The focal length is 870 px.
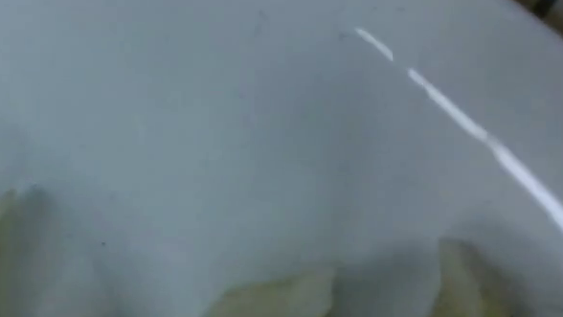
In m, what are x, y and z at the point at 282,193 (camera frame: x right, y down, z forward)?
(0.000, 0.007, 0.164)

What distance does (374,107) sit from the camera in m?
0.159

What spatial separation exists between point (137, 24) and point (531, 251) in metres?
0.083

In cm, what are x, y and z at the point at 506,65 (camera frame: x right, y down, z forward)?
(3.7, -1.5, 15.1)

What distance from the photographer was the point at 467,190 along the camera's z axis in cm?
16.1

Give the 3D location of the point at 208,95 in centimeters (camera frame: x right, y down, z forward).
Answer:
(-1.4, -1.2, 16.2)

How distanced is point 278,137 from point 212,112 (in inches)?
0.52

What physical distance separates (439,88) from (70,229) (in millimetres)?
74

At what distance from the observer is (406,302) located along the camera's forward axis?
0.539 ft

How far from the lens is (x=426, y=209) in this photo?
0.530ft

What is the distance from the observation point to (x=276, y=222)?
165mm

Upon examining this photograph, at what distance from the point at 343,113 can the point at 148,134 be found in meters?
0.037

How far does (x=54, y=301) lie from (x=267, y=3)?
71 millimetres

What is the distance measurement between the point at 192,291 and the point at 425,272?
44 mm

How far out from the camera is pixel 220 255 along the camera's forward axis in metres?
0.167

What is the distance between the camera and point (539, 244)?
16.3cm

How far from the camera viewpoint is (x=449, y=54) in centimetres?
15.3

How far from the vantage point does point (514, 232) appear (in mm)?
162
